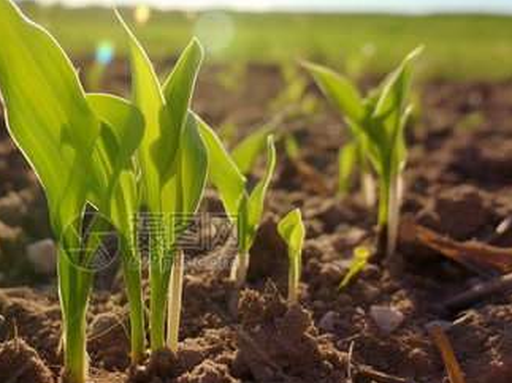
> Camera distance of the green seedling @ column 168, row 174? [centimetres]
23.6 cm
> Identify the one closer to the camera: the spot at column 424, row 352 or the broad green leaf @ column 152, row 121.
The broad green leaf @ column 152, row 121
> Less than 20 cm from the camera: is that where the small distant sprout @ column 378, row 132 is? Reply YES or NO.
NO
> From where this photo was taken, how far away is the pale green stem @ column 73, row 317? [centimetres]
24.2 cm
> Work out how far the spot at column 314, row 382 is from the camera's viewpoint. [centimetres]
25.8 cm
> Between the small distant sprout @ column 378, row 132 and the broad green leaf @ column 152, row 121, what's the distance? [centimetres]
15.8 cm
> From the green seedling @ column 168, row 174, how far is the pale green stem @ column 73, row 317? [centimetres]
5.7 cm
